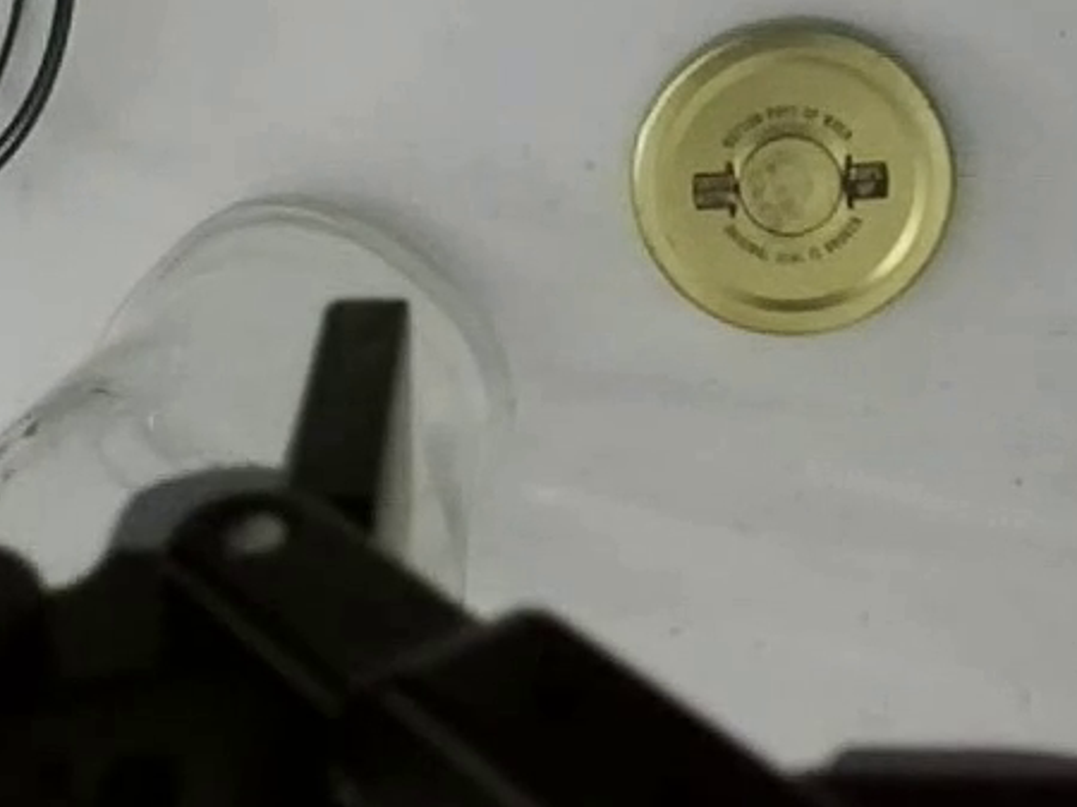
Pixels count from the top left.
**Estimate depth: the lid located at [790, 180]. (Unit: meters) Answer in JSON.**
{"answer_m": 0.366}

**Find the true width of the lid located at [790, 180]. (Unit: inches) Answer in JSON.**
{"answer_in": 2.6}

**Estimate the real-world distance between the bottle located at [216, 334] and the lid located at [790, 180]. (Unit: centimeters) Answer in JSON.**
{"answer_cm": 12.3}

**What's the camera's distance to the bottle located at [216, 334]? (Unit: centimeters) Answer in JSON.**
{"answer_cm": 36.1}

